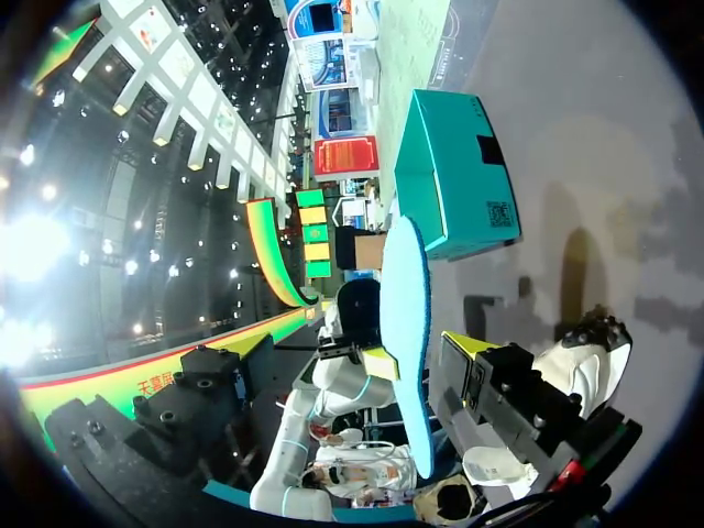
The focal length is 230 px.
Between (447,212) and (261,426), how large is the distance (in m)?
8.89

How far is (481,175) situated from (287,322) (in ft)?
27.86

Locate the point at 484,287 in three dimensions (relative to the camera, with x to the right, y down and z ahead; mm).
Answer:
(278, 75, 452)

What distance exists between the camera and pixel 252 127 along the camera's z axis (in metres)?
7.09

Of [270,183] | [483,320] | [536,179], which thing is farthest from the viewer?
[270,183]

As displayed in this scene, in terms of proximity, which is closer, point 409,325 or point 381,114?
point 409,325

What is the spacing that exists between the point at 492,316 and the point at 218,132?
7708 millimetres

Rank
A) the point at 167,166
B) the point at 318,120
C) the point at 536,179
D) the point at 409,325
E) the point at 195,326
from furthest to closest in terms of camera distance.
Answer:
the point at 318,120, the point at 195,326, the point at 167,166, the point at 536,179, the point at 409,325

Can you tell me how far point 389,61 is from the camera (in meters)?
3.55

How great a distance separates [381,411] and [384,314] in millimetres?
2280

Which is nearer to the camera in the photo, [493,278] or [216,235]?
[493,278]

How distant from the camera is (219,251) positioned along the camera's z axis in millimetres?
6208

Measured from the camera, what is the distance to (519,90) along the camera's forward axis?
0.23 meters

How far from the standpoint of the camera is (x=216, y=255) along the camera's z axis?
6.09 meters

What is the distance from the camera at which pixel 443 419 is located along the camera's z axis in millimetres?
640

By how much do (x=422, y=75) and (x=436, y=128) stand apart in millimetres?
2951

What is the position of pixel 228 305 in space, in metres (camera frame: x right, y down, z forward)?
(-4.111, 1.667, 6.532)

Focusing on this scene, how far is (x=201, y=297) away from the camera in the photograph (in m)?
5.50

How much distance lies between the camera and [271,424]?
5.96 metres

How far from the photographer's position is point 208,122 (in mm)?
4962

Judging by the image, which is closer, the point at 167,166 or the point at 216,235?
the point at 167,166

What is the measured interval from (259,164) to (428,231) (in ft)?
27.74

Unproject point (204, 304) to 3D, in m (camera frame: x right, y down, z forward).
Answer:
(-4.395, 1.469, 5.567)
